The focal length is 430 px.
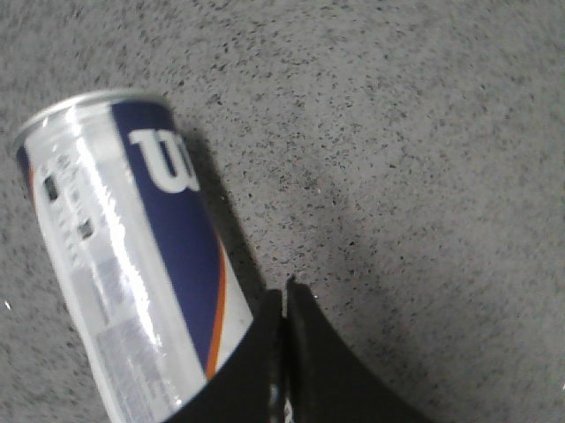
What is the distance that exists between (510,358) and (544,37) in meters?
0.20

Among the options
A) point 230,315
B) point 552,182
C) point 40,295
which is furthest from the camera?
point 552,182

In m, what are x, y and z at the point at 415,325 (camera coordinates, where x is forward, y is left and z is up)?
(0.248, -0.077, -0.071)

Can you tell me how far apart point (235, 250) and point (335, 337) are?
166 mm

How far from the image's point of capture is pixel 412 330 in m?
0.25

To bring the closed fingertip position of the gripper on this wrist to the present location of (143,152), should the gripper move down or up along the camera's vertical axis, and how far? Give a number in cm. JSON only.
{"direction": "up", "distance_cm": 5.2}

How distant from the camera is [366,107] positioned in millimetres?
265

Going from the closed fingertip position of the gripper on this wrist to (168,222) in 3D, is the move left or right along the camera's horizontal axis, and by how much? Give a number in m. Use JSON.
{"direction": "left", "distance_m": 0.047}

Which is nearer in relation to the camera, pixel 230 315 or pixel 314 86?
pixel 230 315

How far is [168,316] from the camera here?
0.16 m

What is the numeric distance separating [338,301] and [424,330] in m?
0.05

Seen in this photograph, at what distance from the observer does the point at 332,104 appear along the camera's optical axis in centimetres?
26.4

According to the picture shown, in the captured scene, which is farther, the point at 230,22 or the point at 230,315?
the point at 230,22

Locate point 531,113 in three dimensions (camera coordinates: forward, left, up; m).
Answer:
(0.270, -0.155, 0.054)

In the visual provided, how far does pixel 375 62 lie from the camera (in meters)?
0.27

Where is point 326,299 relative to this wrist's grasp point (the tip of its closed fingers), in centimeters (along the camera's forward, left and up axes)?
(13.1, -2.3, -2.4)

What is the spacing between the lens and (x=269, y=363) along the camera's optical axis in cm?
7.8

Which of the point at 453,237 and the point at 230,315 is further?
the point at 453,237

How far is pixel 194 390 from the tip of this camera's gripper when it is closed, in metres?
0.07

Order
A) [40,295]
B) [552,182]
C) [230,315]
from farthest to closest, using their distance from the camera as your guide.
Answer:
[552,182] > [40,295] > [230,315]

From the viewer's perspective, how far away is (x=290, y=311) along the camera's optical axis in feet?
0.32

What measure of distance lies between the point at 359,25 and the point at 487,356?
210 mm

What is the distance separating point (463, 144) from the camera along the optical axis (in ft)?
0.87

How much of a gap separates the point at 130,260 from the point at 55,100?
14.3 cm

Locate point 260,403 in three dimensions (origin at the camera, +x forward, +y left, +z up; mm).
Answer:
(66, 3, -30)

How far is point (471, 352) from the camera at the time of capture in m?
0.25

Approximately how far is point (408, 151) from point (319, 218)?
6.8 cm
